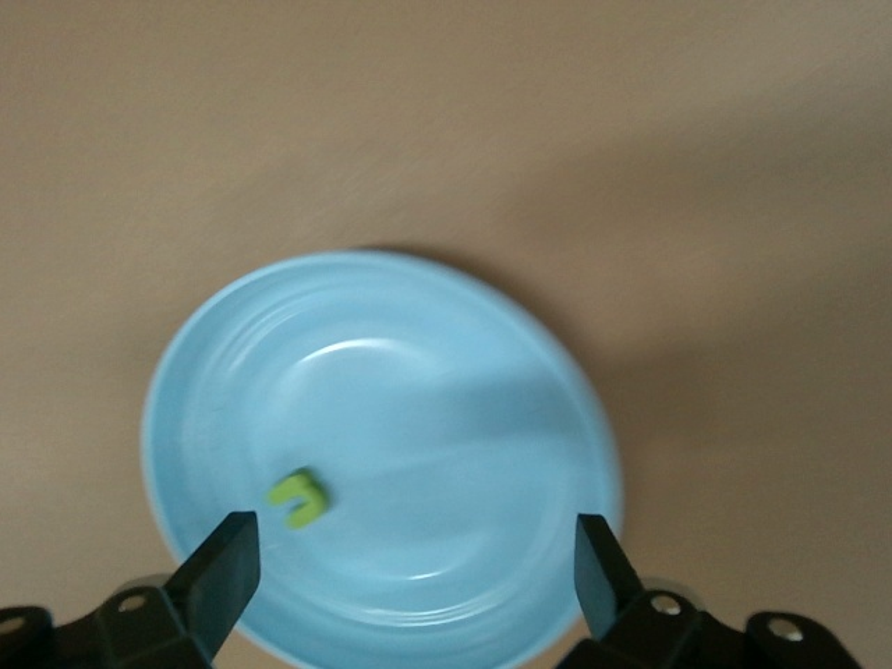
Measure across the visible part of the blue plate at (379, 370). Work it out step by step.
Real size ~ 19.8 cm
Edges: (144, 459), (616, 459)
Size in the image = 616 - 144 = 472 px
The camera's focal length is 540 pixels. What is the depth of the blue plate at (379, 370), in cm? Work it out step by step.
Depth = focal length * real size / size in the image = 540 * 19.8 / 472 = 22.7 cm
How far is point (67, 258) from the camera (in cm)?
24.6
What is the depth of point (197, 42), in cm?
21.1
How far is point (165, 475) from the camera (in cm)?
24.0
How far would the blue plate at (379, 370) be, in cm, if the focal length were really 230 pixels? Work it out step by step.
Depth = focal length * real size / size in the image = 230 * 19.8 / 472 = 9.6 cm
